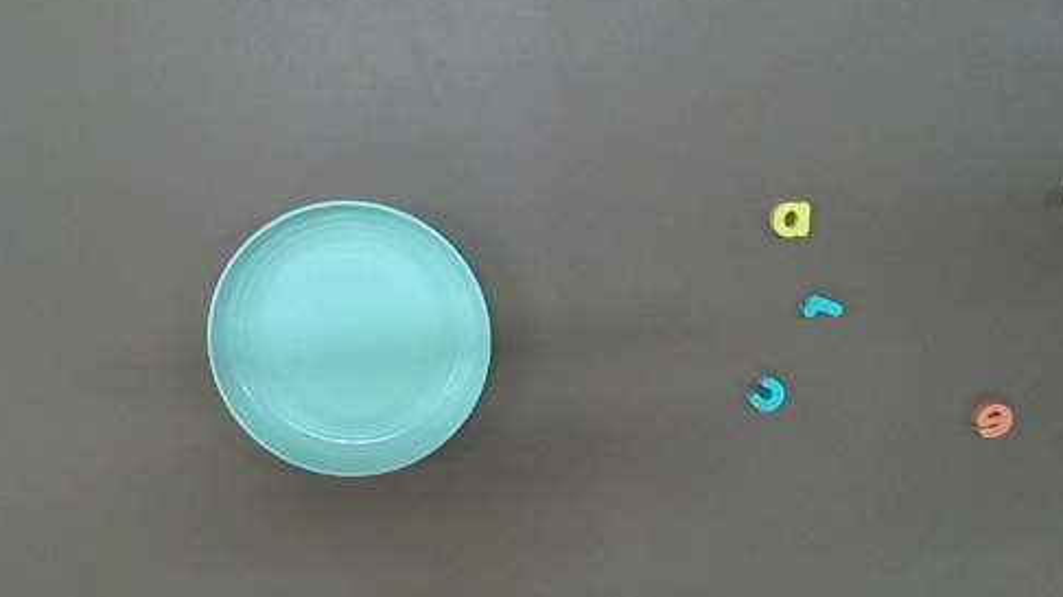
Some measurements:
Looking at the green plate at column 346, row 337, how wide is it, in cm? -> 19.9cm
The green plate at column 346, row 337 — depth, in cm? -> 61.2cm
